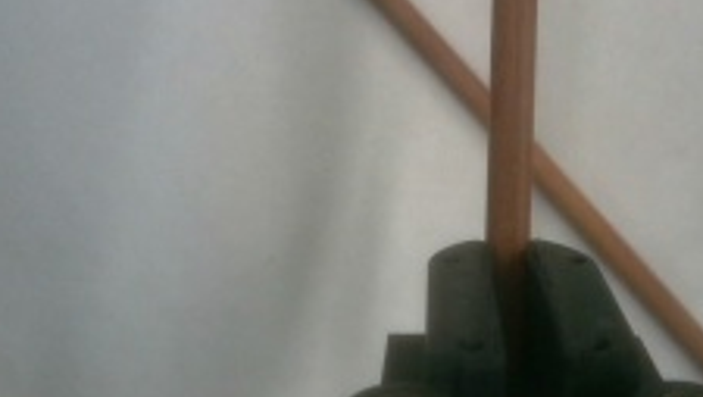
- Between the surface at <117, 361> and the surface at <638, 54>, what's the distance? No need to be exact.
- 14 cm
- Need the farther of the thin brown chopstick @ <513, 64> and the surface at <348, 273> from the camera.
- The surface at <348, 273>
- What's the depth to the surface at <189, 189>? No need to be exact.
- 15 cm
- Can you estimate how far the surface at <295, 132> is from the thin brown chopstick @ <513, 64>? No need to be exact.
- 8 cm
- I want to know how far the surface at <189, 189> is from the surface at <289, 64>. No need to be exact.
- 3 cm
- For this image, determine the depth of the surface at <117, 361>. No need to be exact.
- 15 cm
